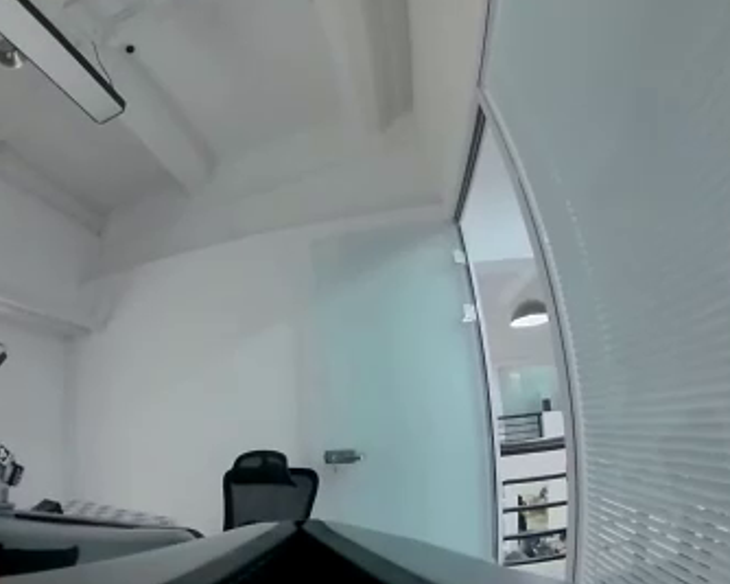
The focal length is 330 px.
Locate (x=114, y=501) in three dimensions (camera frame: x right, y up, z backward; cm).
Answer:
(-182.7, -150.2, -165.1)

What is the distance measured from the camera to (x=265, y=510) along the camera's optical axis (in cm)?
136.4

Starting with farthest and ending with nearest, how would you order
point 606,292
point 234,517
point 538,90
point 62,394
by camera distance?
point 62,394, point 234,517, point 538,90, point 606,292

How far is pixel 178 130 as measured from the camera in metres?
2.235

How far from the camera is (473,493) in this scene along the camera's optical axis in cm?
163.5

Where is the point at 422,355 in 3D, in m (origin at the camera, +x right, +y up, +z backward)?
(0.351, -0.369, -1.939)

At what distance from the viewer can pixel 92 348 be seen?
2.160m

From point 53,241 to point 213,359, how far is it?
185.8 centimetres

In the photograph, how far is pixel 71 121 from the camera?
1773 millimetres

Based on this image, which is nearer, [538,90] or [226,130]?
[538,90]

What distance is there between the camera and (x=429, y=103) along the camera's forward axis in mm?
2086

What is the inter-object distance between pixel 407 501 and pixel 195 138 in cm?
308.3

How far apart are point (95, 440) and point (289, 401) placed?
5.597 ft

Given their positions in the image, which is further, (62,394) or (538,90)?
(62,394)

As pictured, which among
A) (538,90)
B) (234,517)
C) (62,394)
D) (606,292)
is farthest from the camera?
(62,394)

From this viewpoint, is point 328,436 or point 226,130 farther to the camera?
point 226,130

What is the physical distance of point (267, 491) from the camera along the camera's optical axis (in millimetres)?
1410

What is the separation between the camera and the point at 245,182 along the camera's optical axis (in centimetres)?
257.6

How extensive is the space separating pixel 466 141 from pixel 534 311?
1.569m

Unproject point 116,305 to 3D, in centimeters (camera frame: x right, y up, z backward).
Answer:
(-206.1, -3.5, -228.5)

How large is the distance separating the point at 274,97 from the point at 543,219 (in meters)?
2.226

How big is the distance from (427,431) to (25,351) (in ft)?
10.170

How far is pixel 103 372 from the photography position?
2065 mm
